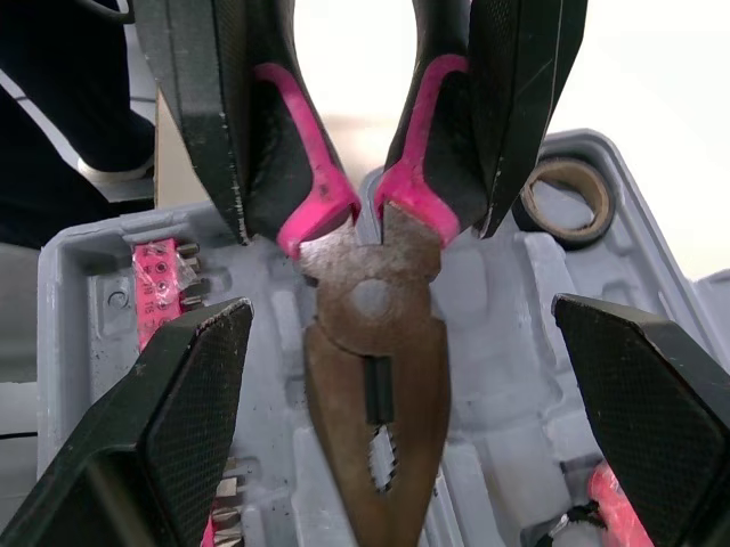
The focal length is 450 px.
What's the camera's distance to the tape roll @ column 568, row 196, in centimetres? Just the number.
20.3
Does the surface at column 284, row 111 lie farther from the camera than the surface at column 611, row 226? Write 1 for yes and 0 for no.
0
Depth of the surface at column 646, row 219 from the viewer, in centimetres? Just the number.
19.0
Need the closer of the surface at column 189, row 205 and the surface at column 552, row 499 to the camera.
surface at column 552, row 499
